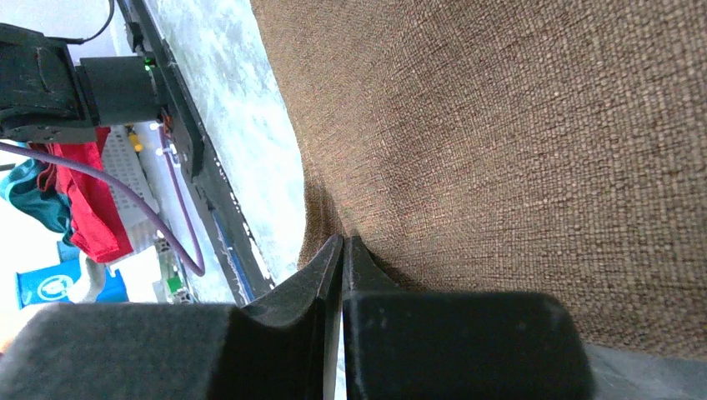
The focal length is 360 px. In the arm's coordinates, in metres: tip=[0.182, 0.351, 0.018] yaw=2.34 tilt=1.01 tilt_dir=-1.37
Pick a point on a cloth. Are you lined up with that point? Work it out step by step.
Cloth: at (499, 118)
Going straight down, the gripper lands at: (348, 242)
Gap right in the picture: about 0.058 m
Gap up in the picture: about 0.059 m
Picture right, in the arm's axes = (cos(yaw), sin(yaw)) = (cos(2.34), sin(2.34)) = (-0.696, 0.718)
Picture up, in the arm's axes = (-sin(yaw), cos(yaw)) = (-0.718, -0.696)
Move = gap right * picture right + gap up * picture up = 0.058 * (-0.696, 0.718) + 0.059 * (-0.718, -0.696) = (-0.083, 0.001) m
Target = tip + move = (0.182, 0.351) + (-0.083, 0.001) = (0.099, 0.352) m
Distance to move = sqrt((-0.083)^2 + 0.001^2) = 0.083 m
Lined up (within 0.02 m)? 0.083 >= 0.02, so no
